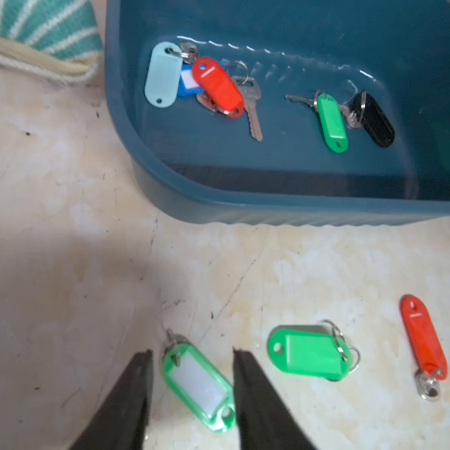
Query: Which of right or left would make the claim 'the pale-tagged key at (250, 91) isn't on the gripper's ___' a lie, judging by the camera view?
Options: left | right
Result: right
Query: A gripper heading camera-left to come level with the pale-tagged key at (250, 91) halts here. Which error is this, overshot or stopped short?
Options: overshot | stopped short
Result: overshot
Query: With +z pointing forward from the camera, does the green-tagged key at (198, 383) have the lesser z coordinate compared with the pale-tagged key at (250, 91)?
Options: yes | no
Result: yes
